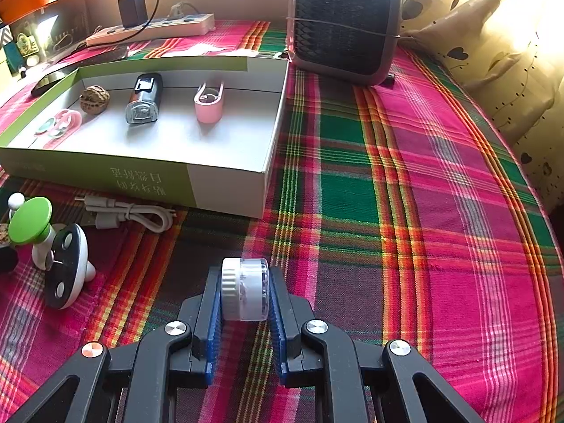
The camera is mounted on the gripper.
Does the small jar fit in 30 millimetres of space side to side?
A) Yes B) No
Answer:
A
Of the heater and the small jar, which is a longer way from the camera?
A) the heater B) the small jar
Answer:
A
